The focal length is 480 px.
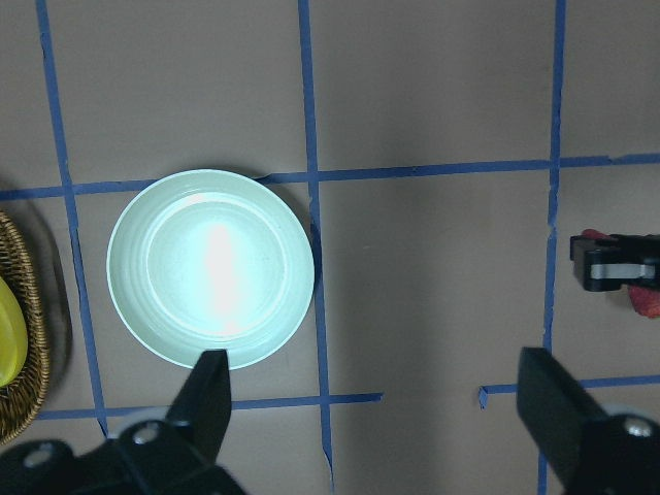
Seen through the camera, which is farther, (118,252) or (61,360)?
(61,360)

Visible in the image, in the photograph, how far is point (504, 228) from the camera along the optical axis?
48.7cm

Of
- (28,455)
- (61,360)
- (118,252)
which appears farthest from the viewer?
(61,360)

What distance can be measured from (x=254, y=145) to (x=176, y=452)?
396 millimetres

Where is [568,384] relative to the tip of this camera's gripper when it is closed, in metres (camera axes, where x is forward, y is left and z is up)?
(-0.037, -0.047, 0.004)

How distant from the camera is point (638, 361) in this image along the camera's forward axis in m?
0.520

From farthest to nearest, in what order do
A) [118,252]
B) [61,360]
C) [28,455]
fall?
[61,360]
[118,252]
[28,455]

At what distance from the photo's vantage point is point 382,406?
0.520 meters

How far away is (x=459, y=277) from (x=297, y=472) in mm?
278

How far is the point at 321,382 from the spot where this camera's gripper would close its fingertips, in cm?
37.0

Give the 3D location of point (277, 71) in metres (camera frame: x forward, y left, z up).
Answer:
(0.452, 0.057, 0.163)

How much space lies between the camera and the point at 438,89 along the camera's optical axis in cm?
45.9

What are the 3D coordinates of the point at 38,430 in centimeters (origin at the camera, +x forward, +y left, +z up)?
(51.4, 32.1, -19.9)

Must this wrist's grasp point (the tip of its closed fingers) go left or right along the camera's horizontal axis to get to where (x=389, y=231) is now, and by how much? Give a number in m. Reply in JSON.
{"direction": "right", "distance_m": 0.040}

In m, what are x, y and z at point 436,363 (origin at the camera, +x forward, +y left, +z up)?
(0.513, -0.104, -0.125)

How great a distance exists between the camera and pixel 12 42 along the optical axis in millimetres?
440

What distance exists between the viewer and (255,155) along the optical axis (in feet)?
1.528

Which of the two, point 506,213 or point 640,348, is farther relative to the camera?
point 640,348

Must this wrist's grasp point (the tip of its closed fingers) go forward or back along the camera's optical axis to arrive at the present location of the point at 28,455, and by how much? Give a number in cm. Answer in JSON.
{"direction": "back", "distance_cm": 6.7}

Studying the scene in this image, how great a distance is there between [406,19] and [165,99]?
9.35 inches

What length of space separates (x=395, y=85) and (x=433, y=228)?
0.144 meters

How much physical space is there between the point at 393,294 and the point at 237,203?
7.13 inches

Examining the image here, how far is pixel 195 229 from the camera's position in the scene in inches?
18.56

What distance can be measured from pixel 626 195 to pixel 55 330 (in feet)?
1.957

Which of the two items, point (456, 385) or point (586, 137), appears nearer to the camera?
point (586, 137)

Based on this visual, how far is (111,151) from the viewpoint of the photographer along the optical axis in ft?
1.513

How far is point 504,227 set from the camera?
48.7 cm
